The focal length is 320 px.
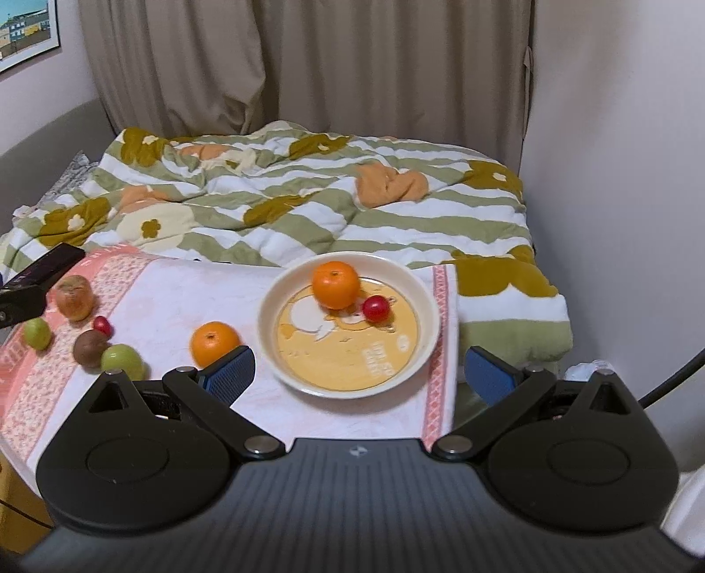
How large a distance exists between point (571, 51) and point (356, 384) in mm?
1049

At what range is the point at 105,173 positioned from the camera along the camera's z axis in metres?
0.998

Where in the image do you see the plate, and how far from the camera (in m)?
(402, 316), 0.378 m

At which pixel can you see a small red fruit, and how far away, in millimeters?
(376, 307), 362 millimeters

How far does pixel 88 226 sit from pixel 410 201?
3.662 ft

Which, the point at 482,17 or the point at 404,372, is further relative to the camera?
the point at 482,17

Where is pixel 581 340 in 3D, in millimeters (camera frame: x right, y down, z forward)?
(587, 181, 703)

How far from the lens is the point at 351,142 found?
1.185m

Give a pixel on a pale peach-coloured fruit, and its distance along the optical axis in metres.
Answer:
(75,298), 0.350 metres

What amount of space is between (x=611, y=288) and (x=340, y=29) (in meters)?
1.312

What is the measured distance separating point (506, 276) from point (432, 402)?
32.8 cm

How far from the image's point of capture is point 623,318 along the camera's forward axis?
0.532m

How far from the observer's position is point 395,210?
891 mm

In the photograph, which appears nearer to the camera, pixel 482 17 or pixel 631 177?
pixel 631 177

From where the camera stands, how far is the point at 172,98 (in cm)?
122.8

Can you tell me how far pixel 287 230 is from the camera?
744 millimetres

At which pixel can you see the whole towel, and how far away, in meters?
(185, 300), 0.410 meters

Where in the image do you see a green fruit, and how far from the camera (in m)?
(122,360), 0.285 m

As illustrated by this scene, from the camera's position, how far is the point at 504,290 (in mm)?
519

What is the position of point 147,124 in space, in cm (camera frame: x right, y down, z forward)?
(-111.0, -77.5, 135.9)

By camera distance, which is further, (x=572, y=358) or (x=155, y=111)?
(x=155, y=111)

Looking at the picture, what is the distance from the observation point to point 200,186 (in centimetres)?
100.7
